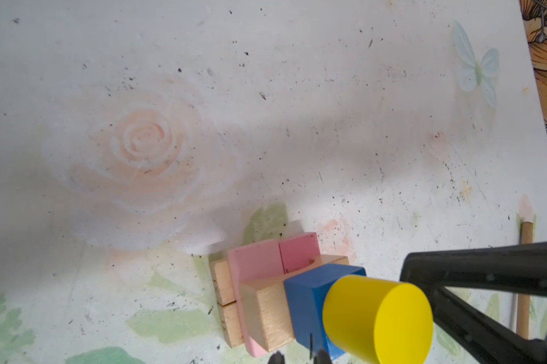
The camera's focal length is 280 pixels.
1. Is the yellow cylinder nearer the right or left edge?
Right.
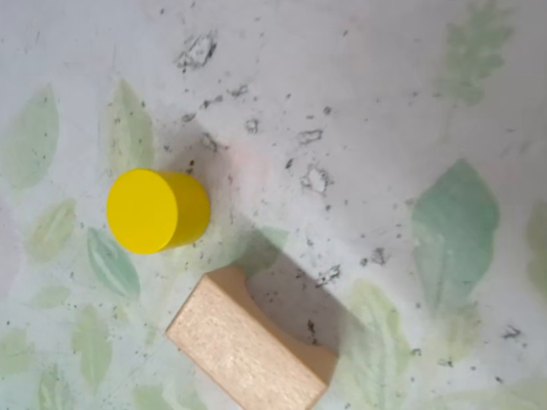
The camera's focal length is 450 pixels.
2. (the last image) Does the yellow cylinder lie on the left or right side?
Left.
